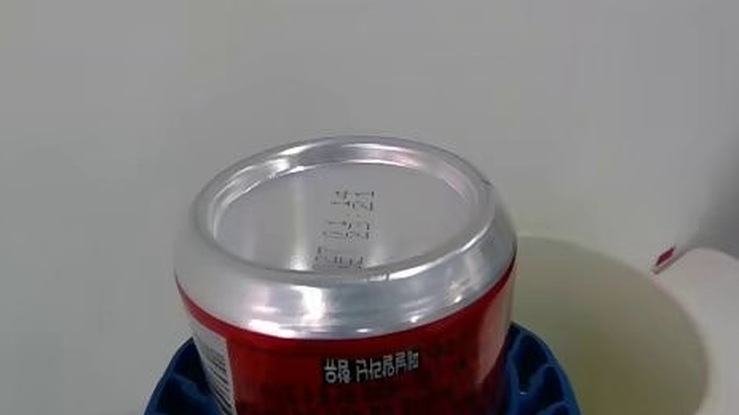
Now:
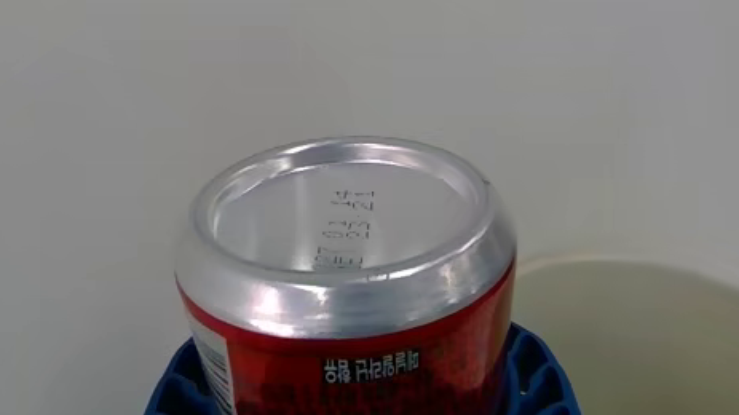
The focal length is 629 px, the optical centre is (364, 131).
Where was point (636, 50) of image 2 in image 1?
[549, 87]
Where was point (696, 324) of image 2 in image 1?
[577, 280]
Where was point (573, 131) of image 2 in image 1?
[501, 144]
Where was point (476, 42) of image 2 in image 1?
[433, 90]
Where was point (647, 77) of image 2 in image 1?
[558, 105]
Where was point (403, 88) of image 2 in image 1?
[383, 124]
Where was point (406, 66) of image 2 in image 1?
[386, 109]
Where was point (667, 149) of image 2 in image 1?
[573, 154]
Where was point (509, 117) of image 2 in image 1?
[455, 137]
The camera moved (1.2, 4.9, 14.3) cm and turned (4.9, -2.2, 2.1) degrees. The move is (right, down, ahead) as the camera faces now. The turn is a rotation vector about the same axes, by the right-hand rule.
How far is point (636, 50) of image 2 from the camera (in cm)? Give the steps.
In image 1: (549, 87)
Lens distortion: small
Without the rotation = (549, 87) rotated by (-4.9, 2.2, -2.1) degrees = (574, 133)
Parallax in y = 133 - 50 = 83 px
Pixels from centre = 133 - 131 = 2 px
Depth = (focal length × move down - pixels from centre × move ahead) / parallax = (629 × 4.9 - 2 × 14.3) / 83 = (3082.1 - 28.6) / 83 = 3053.5 / 83 = 36.8 cm
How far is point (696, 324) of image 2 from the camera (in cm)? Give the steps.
In image 1: (577, 280)
Lens distortion: small
Without the rotation = (577, 280) rotated by (-4.9, 2.2, -2.1) degrees = (616, 332)
Parallax in x = 616 - 696 = -80 px
Pixels from centre = 616 - 364 = 252 px
Depth = (focal length × move right - pixels from centre × move ahead) / parallax = (629 × 1.2 - 252 × 14.3) / (-80) = (754.8 - 3603.6) / (-80) = -2848.8 / (-80) = 35.6 cm
